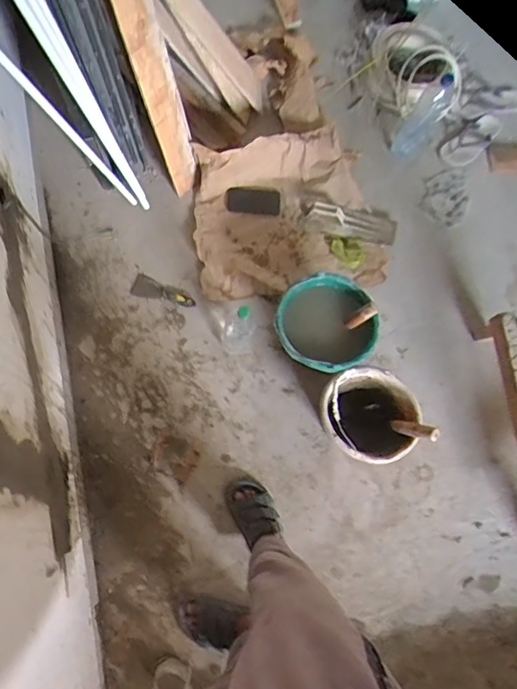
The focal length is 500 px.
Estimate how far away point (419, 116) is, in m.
1.45
